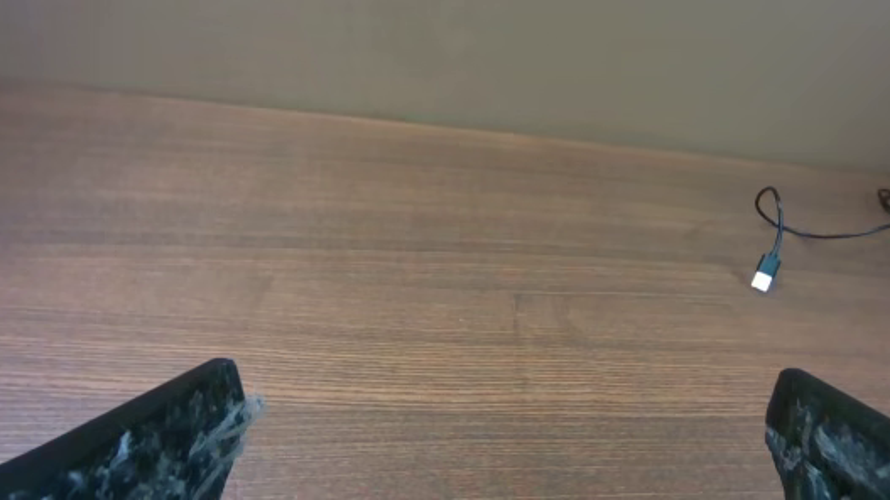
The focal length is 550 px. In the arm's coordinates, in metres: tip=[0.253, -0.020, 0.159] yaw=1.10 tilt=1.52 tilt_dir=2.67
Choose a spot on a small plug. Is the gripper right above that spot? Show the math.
Small plug: at (770, 260)
Spot straight below the gripper: below the picture
Gap right in the picture: about 0.238 m
Gap up in the picture: about 0.308 m
Picture right, in the arm's axes = (cos(yaw), sin(yaw)) = (cos(1.10), sin(1.10)) = (0.454, 0.891)
Picture up, in the arm's axes = (-sin(yaw), cos(yaw)) = (-0.891, 0.454)
Move = gap right * picture right + gap up * picture up = 0.238 * (0.454, 0.891) + 0.308 * (-0.891, 0.454) = (-0.166, 0.352) m
Goal = tip + move = (0.253, -0.020) + (-0.166, 0.352) = (0.087, 0.332) m
Length of the move = sqrt((-0.166)^2 + 0.352^2) = 0.389 m
Lined up (within 0.02 m)? 0.389 >= 0.02, so no
